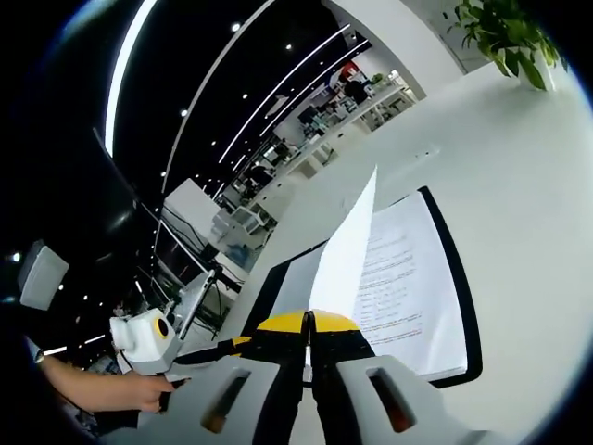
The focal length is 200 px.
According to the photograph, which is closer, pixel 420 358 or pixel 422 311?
pixel 420 358

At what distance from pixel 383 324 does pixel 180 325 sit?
587mm

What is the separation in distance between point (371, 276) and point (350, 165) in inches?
23.32

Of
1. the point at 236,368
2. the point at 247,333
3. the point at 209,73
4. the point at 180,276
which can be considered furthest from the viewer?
the point at 209,73

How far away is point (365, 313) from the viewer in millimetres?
221

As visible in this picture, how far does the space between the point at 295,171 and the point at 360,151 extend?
218.1 centimetres

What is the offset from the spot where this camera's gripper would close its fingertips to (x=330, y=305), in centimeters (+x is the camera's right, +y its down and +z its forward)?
(1.4, -0.8, 0.1)

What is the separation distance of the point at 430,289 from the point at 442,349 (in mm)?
73

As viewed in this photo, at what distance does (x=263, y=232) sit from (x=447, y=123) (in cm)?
333.7

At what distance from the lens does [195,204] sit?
410.5cm

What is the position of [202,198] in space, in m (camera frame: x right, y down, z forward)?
(-2.497, -0.680, 4.284)

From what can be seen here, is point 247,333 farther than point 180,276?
No

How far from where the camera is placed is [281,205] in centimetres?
290.8

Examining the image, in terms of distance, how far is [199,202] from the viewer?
4184mm

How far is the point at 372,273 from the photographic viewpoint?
26.3 centimetres

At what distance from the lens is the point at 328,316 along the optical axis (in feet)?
0.33

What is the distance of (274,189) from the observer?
2.79 m

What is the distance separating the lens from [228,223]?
3.62 metres

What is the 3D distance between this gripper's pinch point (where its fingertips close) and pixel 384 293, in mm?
138

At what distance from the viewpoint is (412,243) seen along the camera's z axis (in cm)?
24.5

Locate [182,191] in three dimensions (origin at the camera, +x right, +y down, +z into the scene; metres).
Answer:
(-2.961, -0.858, 4.044)

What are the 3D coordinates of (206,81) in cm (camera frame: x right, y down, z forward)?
(-143.3, -211.7, 198.1)

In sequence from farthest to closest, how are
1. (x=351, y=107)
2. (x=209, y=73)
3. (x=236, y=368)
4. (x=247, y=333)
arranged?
(x=351, y=107) → (x=209, y=73) → (x=247, y=333) → (x=236, y=368)

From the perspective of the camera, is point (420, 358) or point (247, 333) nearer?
point (420, 358)

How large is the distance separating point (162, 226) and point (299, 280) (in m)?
0.48

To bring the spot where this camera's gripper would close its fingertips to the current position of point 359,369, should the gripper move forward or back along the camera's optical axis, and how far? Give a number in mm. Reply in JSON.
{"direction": "back", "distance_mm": 72}

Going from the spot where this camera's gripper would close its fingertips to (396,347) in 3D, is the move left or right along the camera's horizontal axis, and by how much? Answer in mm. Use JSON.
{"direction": "right", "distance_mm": 89}
